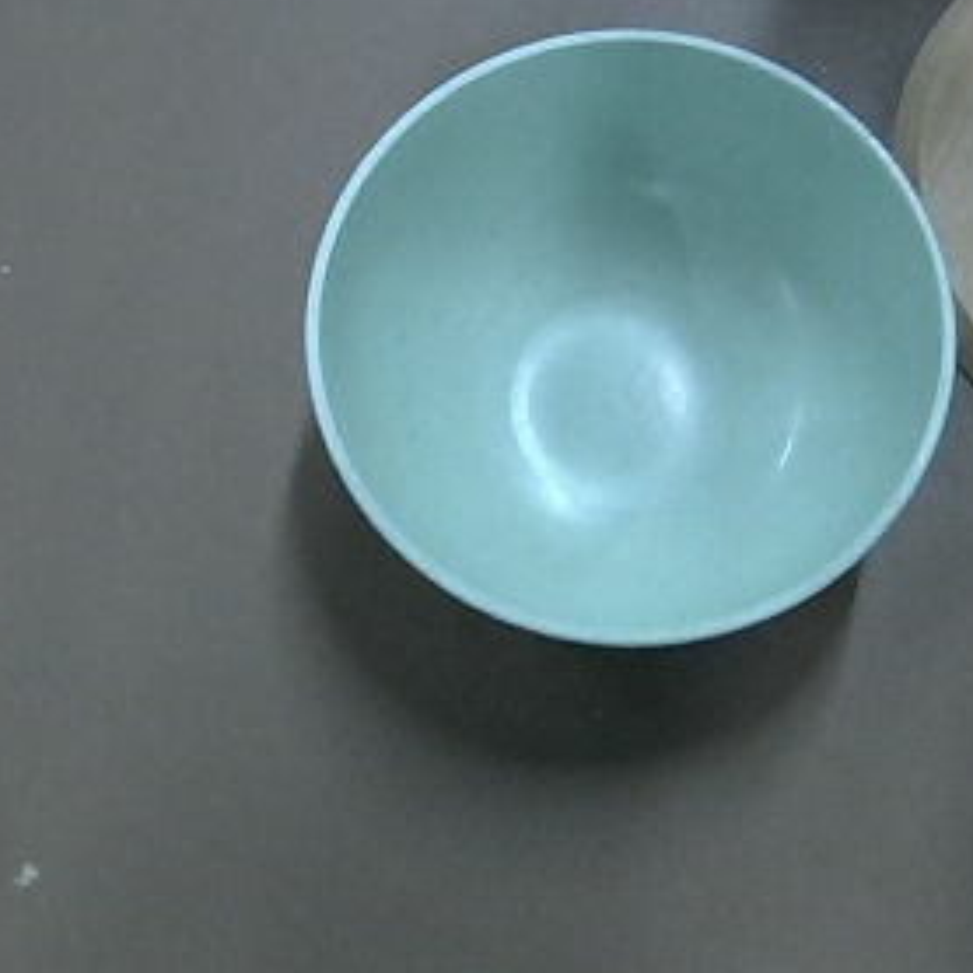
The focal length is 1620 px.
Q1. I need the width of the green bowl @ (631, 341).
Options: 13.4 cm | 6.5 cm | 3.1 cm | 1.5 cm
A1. 13.4 cm

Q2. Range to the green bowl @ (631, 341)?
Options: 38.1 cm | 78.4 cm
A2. 38.1 cm

